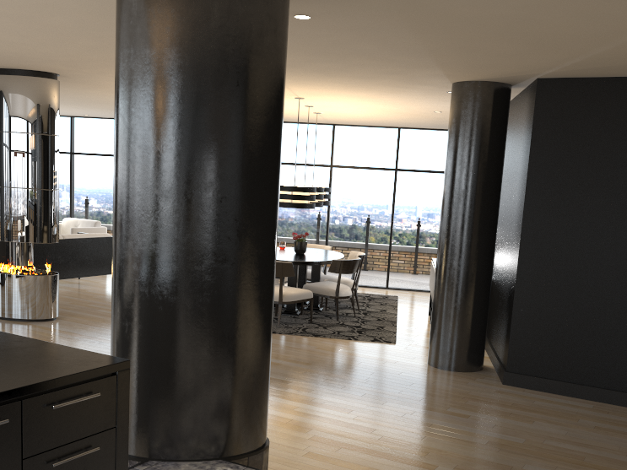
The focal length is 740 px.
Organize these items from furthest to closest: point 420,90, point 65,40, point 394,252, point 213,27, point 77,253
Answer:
point 394,252, point 77,253, point 420,90, point 65,40, point 213,27

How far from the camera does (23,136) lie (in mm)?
8145

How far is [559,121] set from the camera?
21.4 feet

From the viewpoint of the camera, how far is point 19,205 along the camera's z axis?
8191 mm

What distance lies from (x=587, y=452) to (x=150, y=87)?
12.3 feet

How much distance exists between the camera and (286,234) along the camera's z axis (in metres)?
13.1

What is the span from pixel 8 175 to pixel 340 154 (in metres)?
6.08

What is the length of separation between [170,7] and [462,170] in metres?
4.00

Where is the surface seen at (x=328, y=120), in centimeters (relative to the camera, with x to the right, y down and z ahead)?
(24, -182, 1217)

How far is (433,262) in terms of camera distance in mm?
10245

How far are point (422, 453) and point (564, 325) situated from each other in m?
2.35

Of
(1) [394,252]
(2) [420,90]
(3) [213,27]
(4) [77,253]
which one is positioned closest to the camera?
(3) [213,27]

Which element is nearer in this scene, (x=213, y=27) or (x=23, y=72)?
(x=213, y=27)

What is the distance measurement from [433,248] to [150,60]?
952 cm

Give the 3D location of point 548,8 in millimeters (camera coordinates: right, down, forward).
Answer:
(1283, -1224, 4221)

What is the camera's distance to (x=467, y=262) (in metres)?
7.10

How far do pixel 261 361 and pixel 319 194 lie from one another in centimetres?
692

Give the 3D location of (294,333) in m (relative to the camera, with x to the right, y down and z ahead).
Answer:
(-0.21, 1.13, 8.46)

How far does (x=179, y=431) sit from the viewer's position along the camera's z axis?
3.86m

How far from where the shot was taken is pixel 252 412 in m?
4.04

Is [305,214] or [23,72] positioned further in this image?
[305,214]

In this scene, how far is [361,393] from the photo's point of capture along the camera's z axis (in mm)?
6196

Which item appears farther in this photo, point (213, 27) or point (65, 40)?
point (65, 40)
